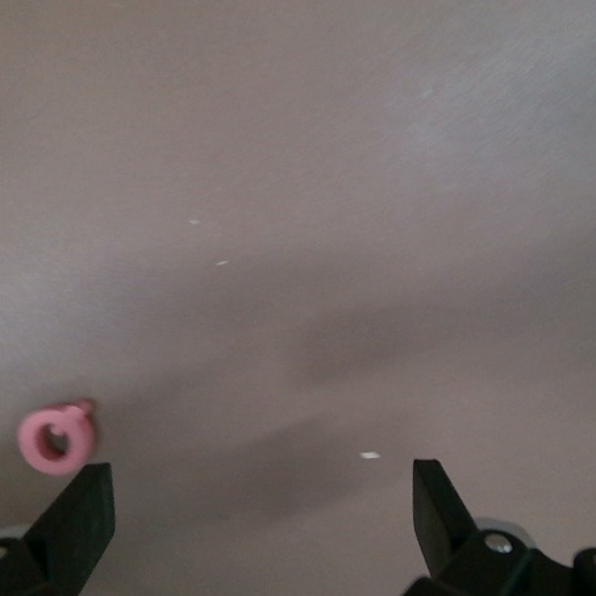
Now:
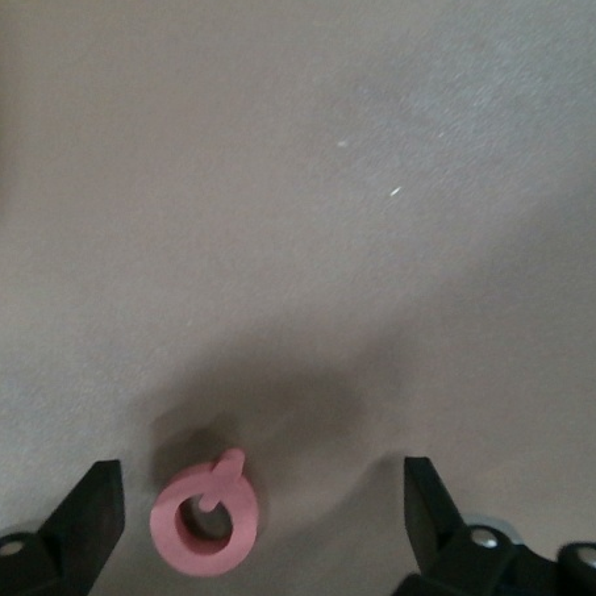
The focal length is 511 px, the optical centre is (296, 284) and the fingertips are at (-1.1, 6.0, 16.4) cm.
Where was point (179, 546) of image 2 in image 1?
[35, 451]
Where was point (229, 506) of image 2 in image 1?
[70, 435]
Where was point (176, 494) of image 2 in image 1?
[39, 420]
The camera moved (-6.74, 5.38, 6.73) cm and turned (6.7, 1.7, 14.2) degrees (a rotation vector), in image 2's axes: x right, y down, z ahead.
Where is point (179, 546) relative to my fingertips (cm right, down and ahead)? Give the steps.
Same point in image 1: (35, 451)
Lens distortion: small
Without the rotation = (35, 451) rotated by (-6.7, -1.7, -14.2) degrees = (61, 589)
Disparity in x = 61 − 179 = -118 px
Pixels from centre = 61 − 296 = -235 px
Depth = (focal length × move right − pixels from centre × move ahead) / disparity = (511 × (-6.74) − (-235) × 6.73) / (-118) = (-3444.14 − (-1581.55)) / (-118) = -1862.59 / (-118) = 15.8 cm
Right of the camera = (x − centre x) × depth / focal length = (179 − 296) × 15.8 / 511 = -3.6 cm
Down from the camera = (y − centre y) × depth / focal length = (546 − 284) × 15.8 / 511 = 8.1 cm
From the fingertips = (right, down, depth) − fingertips = (-3.6, 8.1, 15.8) − (-1.1, 6.0, 16.4) = (-2.5, 2.1, -0.6) cm
Between the fingers? no
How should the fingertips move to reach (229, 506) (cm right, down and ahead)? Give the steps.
Same point in image 1: (70, 435)
Lens distortion: small
Without the rotation = (70, 435) rotated by (-6.7, -1.7, -14.2) degrees = (95, 562)
Disparity in x = 95 − 229 = -134 px
Pixels from centre = 95 − 296 = -201 px
Depth = (focal length × move right − pixels from centre × move ahead) / disparity = (511 × (-6.74) − (-201) × 6.73) / (-134) = (-3444.14 − (-1352.73)) / (-134) = -2091.41 / (-134) = 15.6 cm
Right of the camera = (x − centre x) × depth / focal length = (229 − 296) × 15.6 / 511 = -2.0 cm
Down from the camera = (y − centre y) × depth / focal length = (506 − 284) × 15.6 / 511 = 6.8 cm
From the fingertips = (right, down, depth) − fingertips = (-2.0, 6.8, 15.6) − (-1.1, 6.0, 16.4) = (-0.9, 0.8, -0.8) cm
Between the fingers? yes
